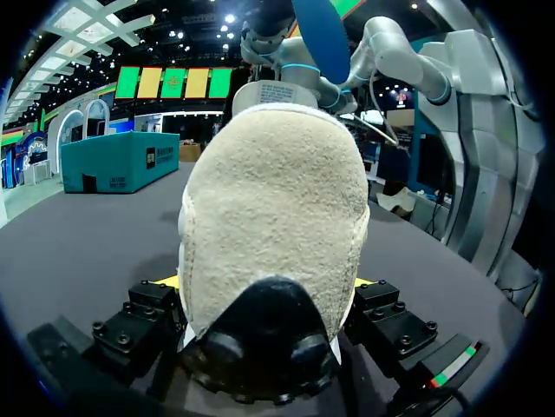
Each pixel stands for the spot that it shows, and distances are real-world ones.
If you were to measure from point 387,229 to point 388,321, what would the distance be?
0.914 feet

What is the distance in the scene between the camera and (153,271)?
0.448 ft

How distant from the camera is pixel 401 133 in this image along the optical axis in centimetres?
284.2

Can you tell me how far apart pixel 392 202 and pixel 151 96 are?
19.773 feet

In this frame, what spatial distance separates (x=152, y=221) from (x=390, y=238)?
0.363m

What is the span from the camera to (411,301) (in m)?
0.119

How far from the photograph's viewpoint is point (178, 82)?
144.82 inches

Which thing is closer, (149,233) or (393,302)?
(393,302)

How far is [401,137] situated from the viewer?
286.1 cm

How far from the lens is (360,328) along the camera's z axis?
2.39 inches

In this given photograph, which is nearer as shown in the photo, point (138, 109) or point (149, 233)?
point (149, 233)

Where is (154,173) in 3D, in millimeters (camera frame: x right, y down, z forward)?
(-332, -98, 439)

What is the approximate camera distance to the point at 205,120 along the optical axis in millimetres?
4079

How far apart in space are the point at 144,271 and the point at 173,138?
568mm

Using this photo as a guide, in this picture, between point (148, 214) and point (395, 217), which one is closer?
point (148, 214)

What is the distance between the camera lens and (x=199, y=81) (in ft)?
12.309

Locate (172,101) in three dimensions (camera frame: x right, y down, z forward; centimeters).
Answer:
(-270.2, -289.1, 382.2)
